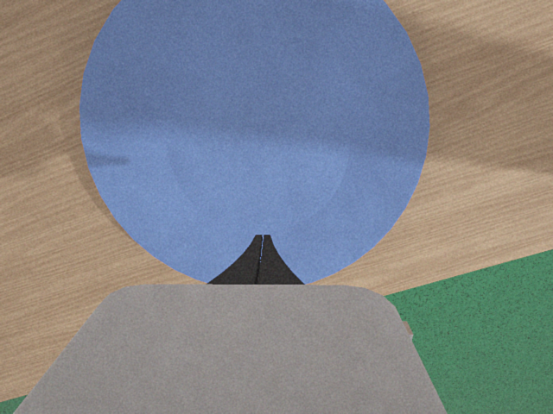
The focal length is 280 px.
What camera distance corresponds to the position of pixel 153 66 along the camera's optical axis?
0.199 meters

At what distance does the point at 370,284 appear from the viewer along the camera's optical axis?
0.311m

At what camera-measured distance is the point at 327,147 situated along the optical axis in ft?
0.777

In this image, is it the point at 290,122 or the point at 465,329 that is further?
the point at 465,329

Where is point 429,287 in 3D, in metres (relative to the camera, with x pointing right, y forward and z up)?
(0.702, 1.297, -0.372)

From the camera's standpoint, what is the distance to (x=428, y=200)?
0.267 metres

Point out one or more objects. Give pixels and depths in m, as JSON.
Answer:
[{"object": "plate", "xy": [255, 128], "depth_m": 0.228}]

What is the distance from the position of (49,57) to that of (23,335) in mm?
314

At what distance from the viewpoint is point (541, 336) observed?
147.5 centimetres

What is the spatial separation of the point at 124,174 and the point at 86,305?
18.0 cm

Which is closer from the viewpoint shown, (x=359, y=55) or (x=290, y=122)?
(x=359, y=55)

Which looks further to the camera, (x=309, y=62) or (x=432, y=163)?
(x=432, y=163)

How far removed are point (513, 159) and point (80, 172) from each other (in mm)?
382

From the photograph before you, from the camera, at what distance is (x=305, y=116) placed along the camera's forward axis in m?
0.225

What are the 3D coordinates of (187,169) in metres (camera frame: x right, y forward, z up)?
(-0.077, 0.241, 0.032)

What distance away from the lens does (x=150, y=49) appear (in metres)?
0.192

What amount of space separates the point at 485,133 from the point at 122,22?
288 mm

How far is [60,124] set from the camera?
0.226 m
